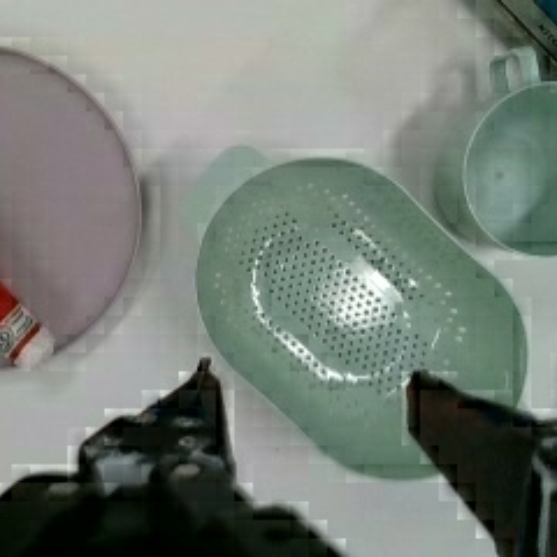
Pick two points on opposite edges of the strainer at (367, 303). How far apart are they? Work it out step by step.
Real size ~ 16.9 cm
Endpoints: (273, 403), (439, 228)
Apparent size = sqrt((439 - 273)**2 + (403 - 228)**2) = 241 px
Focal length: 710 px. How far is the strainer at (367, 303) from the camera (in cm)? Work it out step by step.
Distance from the camera = focal length * real size / apparent size = 710 * 16.9 / 241 = 49.8 cm
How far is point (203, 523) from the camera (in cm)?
8.9
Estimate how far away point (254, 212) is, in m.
0.52
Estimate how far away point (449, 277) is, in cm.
50.0
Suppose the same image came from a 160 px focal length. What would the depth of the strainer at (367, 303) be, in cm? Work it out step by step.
Distance from the camera = focal length * real size / apparent size = 160 * 16.9 / 241 = 11.2 cm
